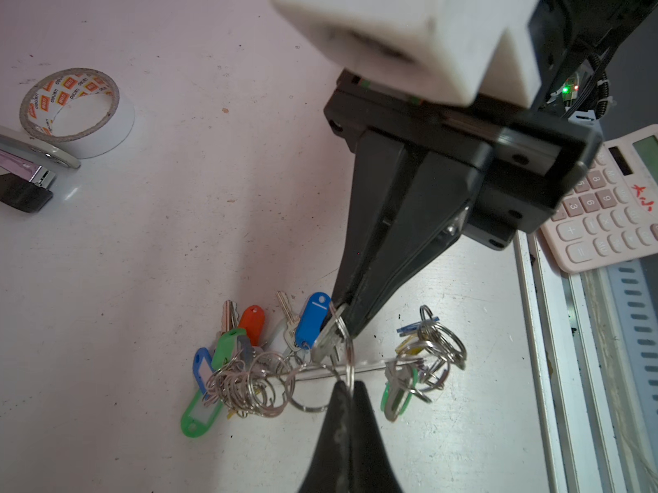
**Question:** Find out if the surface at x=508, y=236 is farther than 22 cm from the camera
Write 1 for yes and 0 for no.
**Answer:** 0

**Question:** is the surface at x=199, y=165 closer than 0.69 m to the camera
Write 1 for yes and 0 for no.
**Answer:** 1

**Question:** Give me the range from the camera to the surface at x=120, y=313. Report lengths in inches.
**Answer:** Around 10.1 in.

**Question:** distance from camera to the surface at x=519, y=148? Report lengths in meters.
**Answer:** I'd estimate 0.091 m.

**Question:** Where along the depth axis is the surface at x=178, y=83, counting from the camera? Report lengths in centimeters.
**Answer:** The depth is 33.7 cm.

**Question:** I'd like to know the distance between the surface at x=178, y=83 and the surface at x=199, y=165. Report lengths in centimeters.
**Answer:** Straight line: 11.4 cm.

